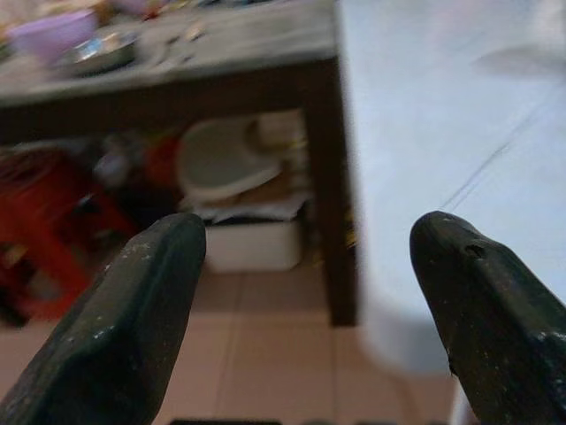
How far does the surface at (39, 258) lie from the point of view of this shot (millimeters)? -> 921
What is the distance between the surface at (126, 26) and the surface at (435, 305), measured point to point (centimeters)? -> 101.7
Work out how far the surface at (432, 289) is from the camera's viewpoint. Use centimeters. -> 9.1
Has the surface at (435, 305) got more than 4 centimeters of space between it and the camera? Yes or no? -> yes
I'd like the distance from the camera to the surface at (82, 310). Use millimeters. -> 61
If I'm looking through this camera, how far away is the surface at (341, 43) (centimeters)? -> 44.8
